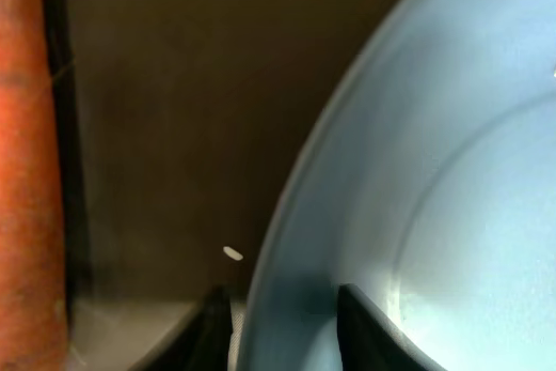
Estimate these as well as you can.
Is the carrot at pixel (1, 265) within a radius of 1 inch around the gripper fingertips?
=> no
